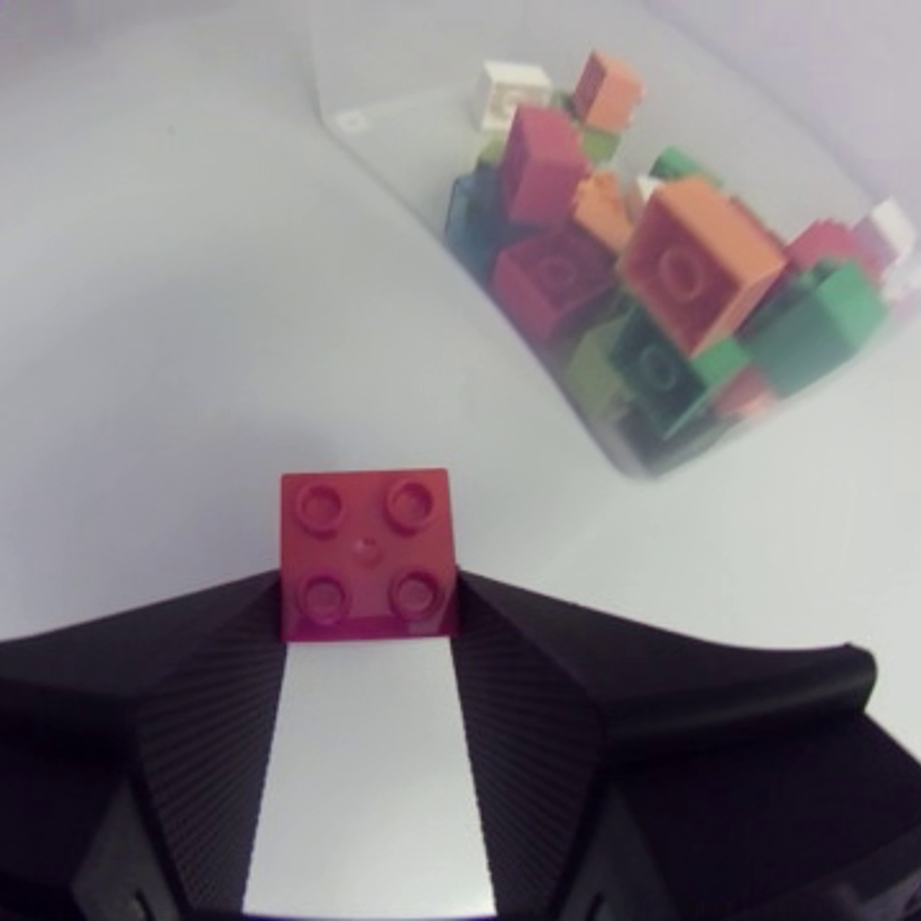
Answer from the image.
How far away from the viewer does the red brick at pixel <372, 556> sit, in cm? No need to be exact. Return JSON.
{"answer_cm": 10}

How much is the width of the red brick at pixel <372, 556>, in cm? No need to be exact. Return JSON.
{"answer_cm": 3}

